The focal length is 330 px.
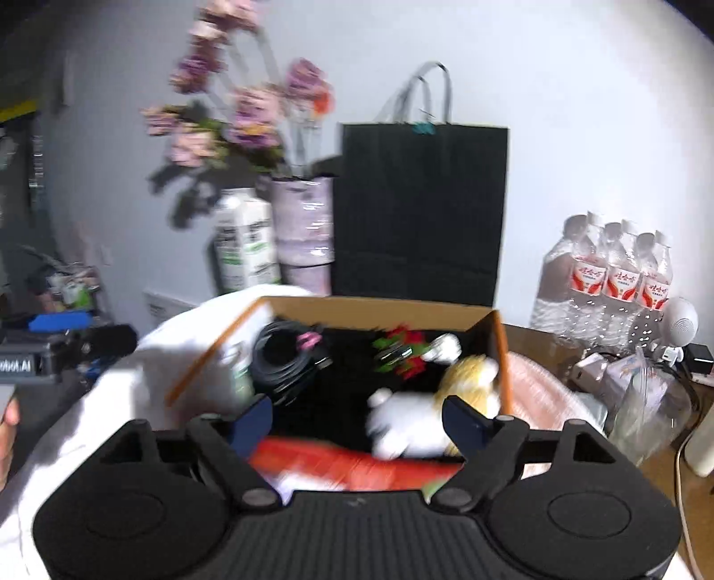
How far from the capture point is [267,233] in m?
0.570

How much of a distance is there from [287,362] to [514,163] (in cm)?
44.1

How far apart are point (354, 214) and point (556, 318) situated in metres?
0.390

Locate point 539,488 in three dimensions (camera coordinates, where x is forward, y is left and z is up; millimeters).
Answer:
(53, -36, -33)

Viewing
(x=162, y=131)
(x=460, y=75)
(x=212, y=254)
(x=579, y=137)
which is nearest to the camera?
(x=579, y=137)

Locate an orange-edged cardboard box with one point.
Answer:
(500, 356)

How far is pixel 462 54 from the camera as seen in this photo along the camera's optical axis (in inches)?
14.63

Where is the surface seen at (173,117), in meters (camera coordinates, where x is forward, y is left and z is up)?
(0.446, 0.334, 0.368)

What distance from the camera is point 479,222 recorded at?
0.400 metres

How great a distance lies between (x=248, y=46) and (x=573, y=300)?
2.676ft

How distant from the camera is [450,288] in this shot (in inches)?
18.29

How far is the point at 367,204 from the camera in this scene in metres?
0.470

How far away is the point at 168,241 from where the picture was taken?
0.927 meters

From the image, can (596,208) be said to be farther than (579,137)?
Yes

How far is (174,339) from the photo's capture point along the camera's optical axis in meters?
0.427

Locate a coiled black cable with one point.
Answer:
[290,356]

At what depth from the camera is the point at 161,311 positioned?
3.734 ft

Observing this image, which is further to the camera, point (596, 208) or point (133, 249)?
point (133, 249)

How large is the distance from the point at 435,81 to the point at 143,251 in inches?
44.09
